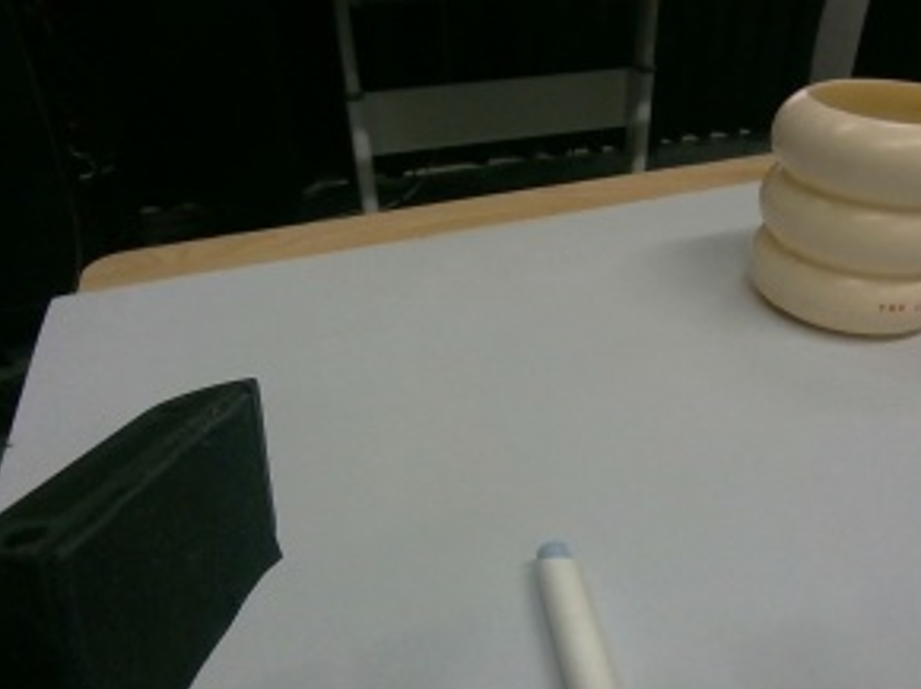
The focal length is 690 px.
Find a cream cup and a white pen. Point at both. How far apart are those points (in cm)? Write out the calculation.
Cream cup: at (884, 217), depth ≈ 29.4 cm
White pen: at (585, 652), depth ≈ 19.1 cm
Offset in the image plane ≈ 19.8 cm
Depth offset = 29.4 - 19.1 = 10.3 cm
Distance = sqrt(offset in the image plane^2 + depth offset^2) = sqrt(19.8^2 + 10.3^2) = 22.3 cm
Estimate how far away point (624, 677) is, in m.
0.191
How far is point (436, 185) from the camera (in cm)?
208.3
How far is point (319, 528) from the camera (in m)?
0.233
